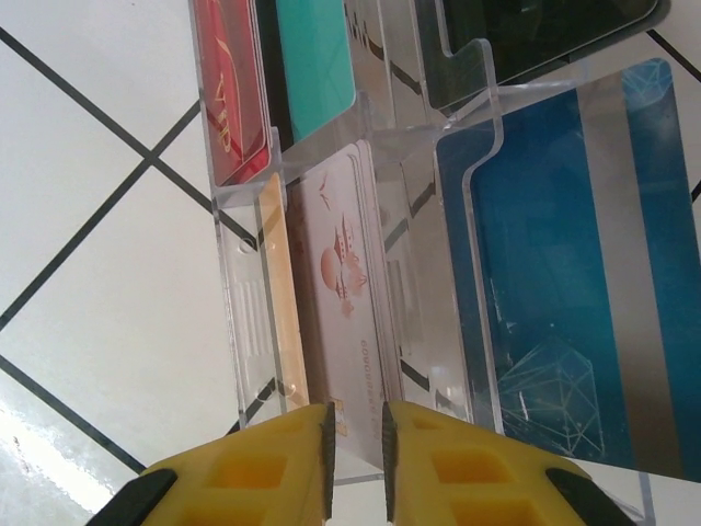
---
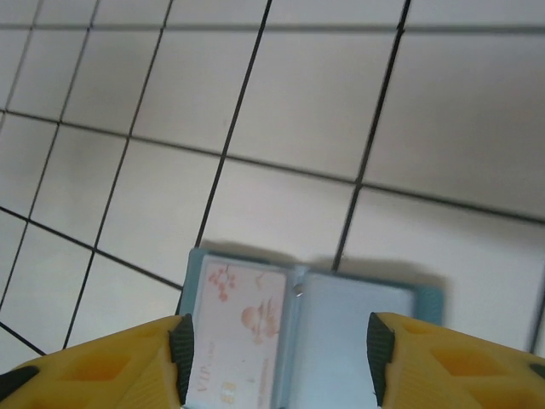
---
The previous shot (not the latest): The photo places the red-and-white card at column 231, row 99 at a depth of 0.154 metres.
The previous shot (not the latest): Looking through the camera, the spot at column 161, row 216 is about 0.179 metres away.
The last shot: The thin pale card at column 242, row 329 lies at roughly 0.202 metres from the camera.
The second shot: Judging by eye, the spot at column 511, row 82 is 0.178 metres from the camera.
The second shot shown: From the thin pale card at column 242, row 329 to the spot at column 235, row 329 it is 0.005 metres.
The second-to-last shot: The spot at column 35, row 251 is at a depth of 0.173 metres.
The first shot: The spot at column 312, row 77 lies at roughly 0.124 metres from the camera.
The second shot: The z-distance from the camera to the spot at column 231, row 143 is 0.243 metres.
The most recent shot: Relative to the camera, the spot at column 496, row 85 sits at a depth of 0.180 metres.
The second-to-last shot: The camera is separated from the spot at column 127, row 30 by 0.180 metres.
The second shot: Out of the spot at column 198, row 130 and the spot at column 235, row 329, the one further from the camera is the spot at column 198, row 130.
